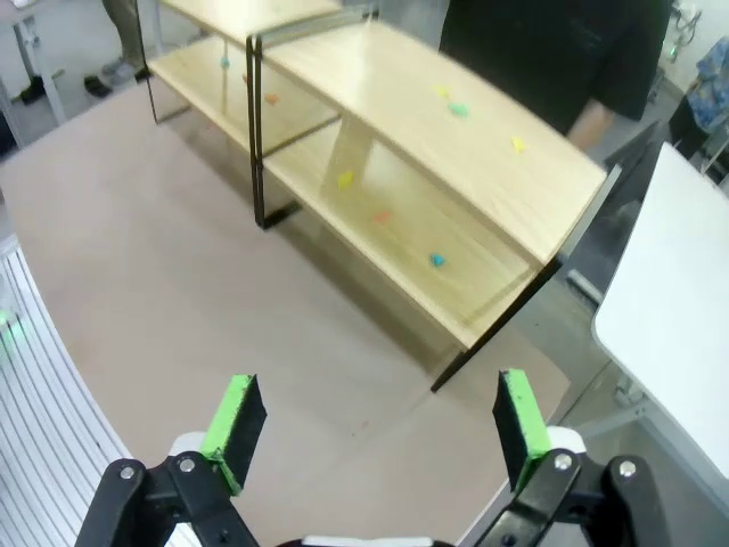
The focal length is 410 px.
**Which is the more distant of the surface at (63, 321) and the surface at (529, 186)?**
The more distant is the surface at (63, 321).

**camera to the shelves at (456, 160) longer than camera to the surface at (191, 378)?**
No

**Is it the case that the surface at (670, 308) is closer to the camera than the surface at (386, 326)?**
No

**Determine the distance from the surface at (386, 326) to the shelves at (456, 160). [cm]**
Straight line: 34.5 cm.

**The surface at (682, 168) is less than 50 cm from camera, true?**
No

**Give the depth of the surface at (653, 255) relative to the camera. [cm]**
It's about 88.9 cm away.

